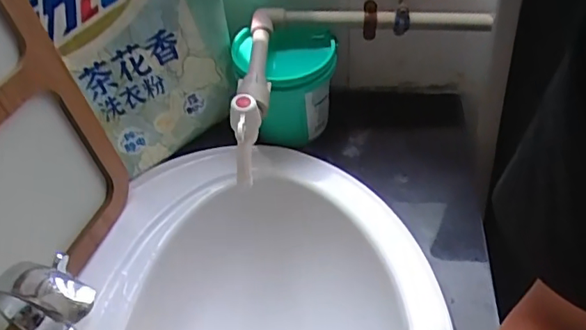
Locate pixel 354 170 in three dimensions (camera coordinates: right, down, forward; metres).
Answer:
(0.079, 0.008, 0.707)

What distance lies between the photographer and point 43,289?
45.5 centimetres

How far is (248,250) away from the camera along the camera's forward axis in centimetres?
67.9

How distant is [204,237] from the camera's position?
0.67 meters

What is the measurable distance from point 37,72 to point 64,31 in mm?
82

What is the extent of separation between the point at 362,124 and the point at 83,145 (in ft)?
1.19

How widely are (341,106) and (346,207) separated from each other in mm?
167

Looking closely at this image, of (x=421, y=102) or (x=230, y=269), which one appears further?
(x=421, y=102)

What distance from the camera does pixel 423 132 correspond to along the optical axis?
2.486ft

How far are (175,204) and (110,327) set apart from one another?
0.17 m

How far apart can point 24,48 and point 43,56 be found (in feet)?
0.06

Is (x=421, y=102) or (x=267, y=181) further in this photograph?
(x=421, y=102)

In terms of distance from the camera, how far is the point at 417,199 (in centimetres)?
68.4

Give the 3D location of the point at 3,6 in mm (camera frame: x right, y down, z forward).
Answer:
(-271, -148, 518)

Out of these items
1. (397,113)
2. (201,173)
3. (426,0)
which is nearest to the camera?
(426,0)

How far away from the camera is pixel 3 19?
0.52m

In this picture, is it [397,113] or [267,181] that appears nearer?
[267,181]

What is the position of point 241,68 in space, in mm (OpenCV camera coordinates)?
(-62, -117, 670)

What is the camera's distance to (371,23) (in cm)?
66.7

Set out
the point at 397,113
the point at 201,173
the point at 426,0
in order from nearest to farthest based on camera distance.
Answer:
the point at 426,0 < the point at 201,173 < the point at 397,113

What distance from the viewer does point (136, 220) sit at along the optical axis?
25.96 inches

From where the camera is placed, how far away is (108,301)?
61.4cm

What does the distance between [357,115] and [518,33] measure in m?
0.23
